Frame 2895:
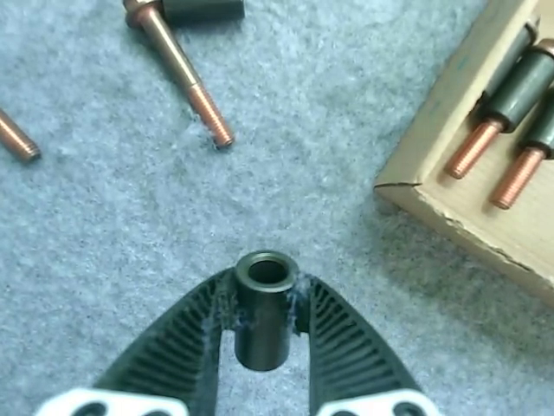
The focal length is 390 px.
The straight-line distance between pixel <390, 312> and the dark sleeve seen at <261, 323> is 9.6 cm.
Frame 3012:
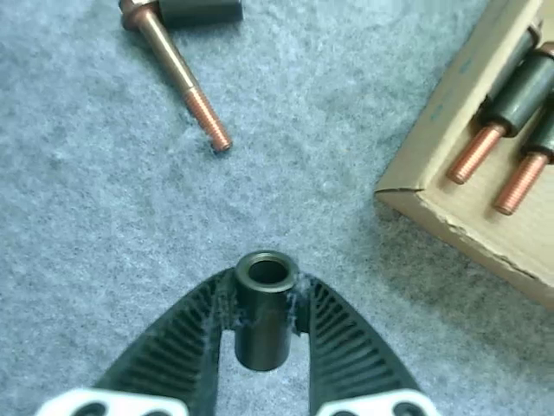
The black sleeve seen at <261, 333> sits 11.7 cm from the camera.
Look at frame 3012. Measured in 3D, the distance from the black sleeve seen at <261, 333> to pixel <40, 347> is 12.0 cm.
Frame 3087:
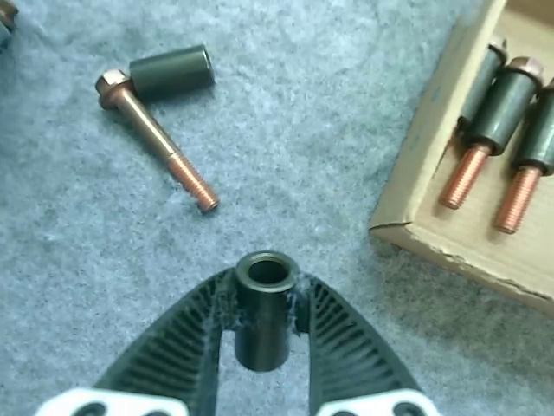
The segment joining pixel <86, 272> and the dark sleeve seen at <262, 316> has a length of 10.3 cm.
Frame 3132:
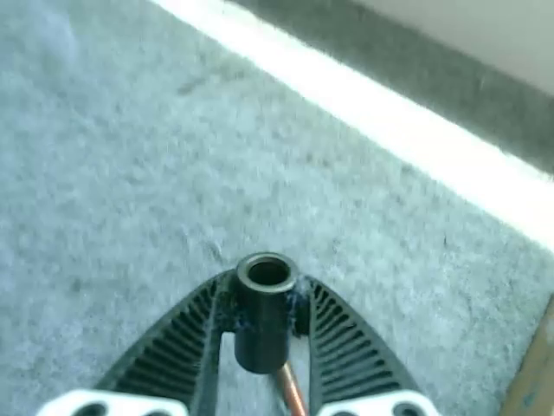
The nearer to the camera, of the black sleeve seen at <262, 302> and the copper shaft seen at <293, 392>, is the black sleeve.
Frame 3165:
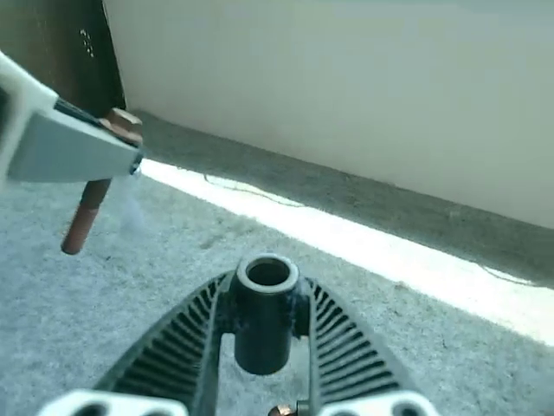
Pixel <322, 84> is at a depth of 50.0 cm.
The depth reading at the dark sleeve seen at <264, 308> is 11.1 cm.
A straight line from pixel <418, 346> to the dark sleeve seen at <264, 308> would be 22.3 cm long.
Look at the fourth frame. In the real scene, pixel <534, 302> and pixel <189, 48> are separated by 33.8 cm, point to point.
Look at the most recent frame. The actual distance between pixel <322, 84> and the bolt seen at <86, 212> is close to 37.7 cm.
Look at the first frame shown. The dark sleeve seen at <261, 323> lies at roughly 11.7 cm from the camera.
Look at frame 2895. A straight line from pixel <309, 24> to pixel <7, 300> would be 18.9 cm long.
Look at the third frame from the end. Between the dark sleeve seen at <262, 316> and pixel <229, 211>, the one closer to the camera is the dark sleeve seen at <262, 316>.
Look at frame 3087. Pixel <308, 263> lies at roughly 17.9 cm from the camera.
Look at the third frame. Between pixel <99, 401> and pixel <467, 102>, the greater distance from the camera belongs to pixel <467, 102>.
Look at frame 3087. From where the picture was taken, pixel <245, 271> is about 11.7 cm away.
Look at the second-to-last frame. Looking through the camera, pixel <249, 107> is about 32.2 cm away.
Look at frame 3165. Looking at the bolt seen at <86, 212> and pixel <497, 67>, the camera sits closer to the bolt seen at <86, 212>.
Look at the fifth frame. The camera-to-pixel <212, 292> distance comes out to 11.6 cm.
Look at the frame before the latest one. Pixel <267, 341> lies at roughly 12.0 cm from the camera.
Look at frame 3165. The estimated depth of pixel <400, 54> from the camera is 42.9 cm.
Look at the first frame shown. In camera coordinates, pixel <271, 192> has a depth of 18.6 cm.
